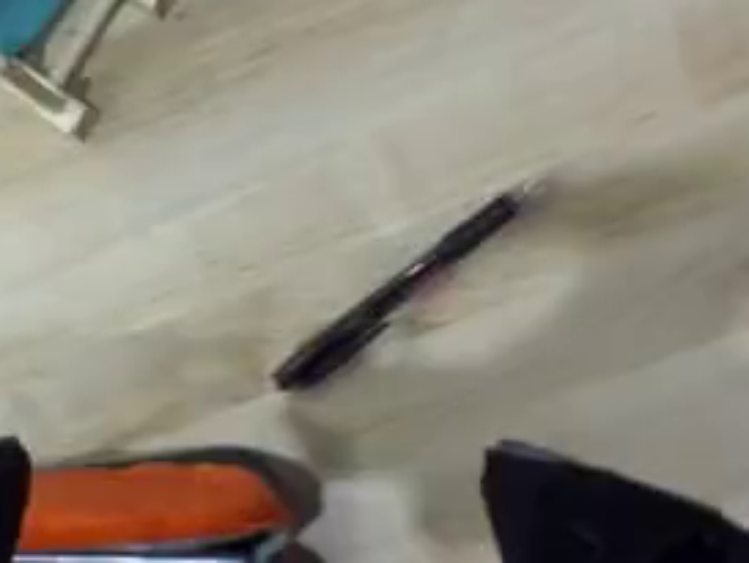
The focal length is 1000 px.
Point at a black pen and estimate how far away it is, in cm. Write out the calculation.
Location: (327, 352)
Opposite edges: (280, 389), (547, 183)
Apparent span = √((547 − 280)² + (389 − 183)²) = 337 px
Real span ≈ 14.3 cm
Depth = focal length × real span / apparent span = 1000 × 14.3 / 337 = 42.4 cm
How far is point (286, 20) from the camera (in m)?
0.448
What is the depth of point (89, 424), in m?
0.469
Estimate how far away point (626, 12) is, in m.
0.415
